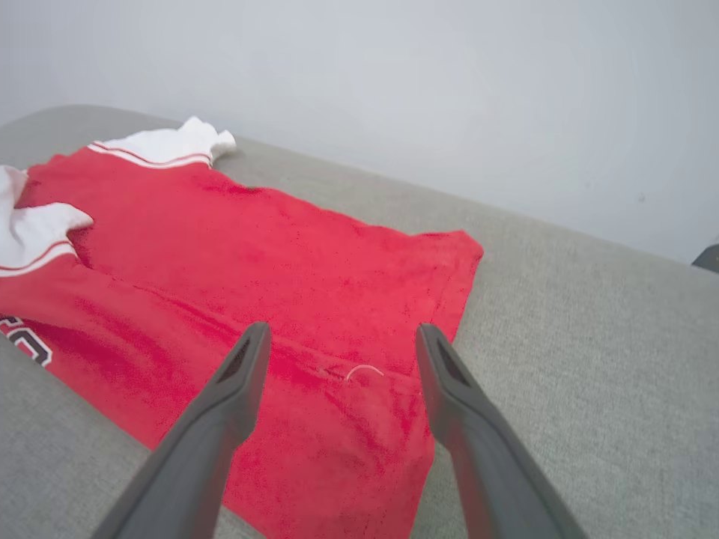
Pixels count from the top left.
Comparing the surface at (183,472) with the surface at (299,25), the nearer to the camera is the surface at (183,472).
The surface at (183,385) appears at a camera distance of eight inches.
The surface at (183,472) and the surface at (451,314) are eight inches apart.
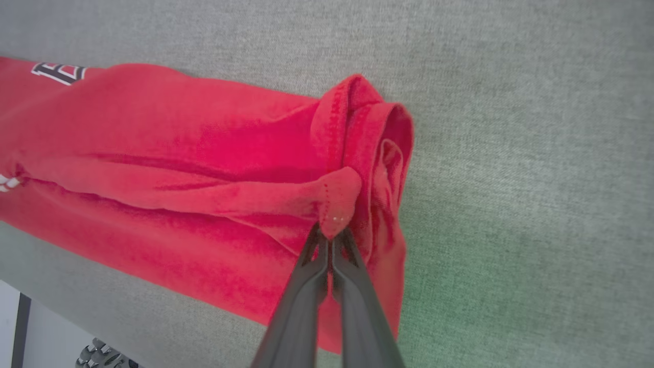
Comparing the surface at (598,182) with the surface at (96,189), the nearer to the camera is the surface at (598,182).
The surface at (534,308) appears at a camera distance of four inches.
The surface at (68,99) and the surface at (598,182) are twelve inches apart.
